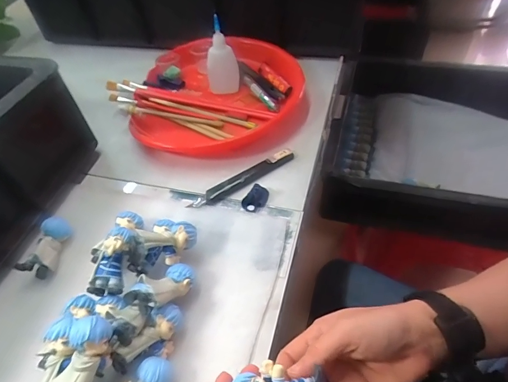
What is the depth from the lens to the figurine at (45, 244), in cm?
36.1
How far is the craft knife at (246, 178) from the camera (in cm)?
41.5
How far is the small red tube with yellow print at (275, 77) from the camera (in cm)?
52.8
